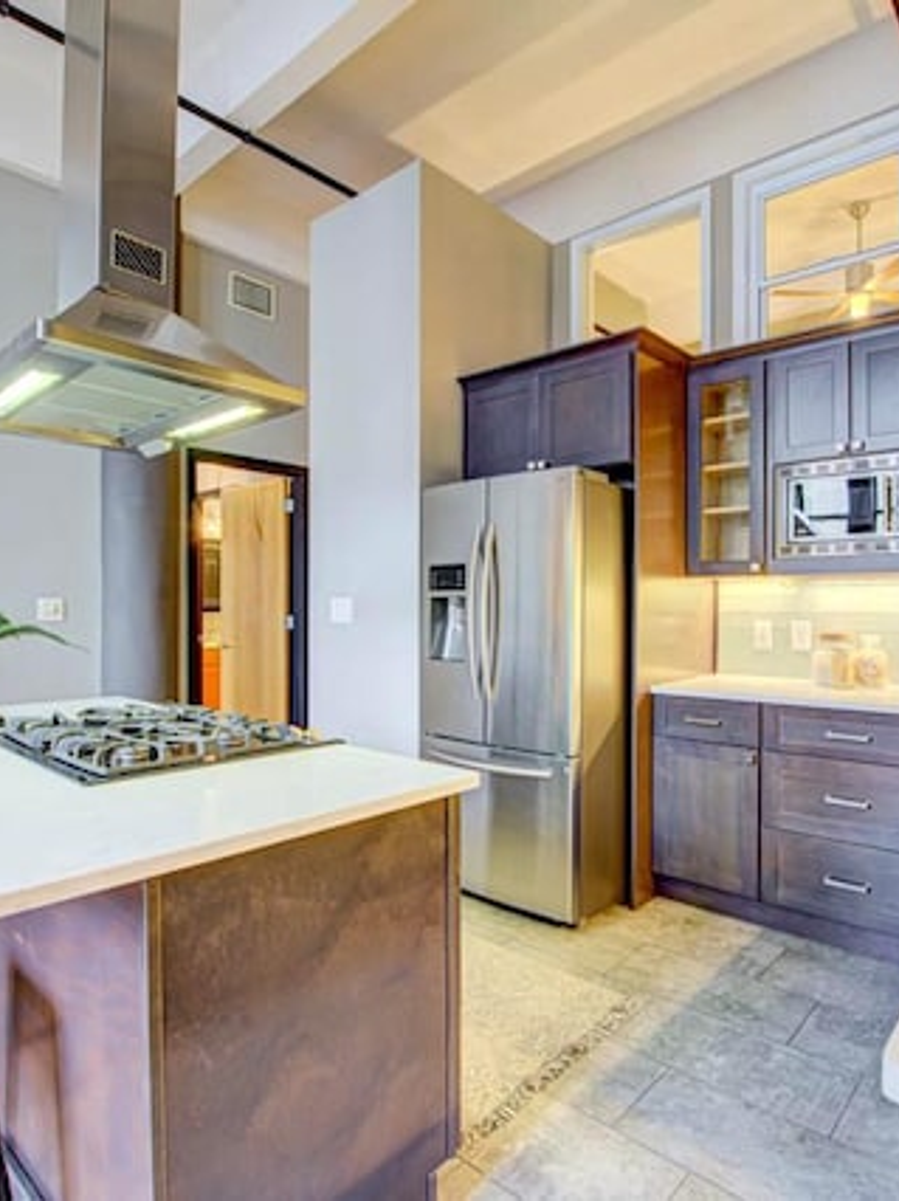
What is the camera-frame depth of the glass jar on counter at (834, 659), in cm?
316.2
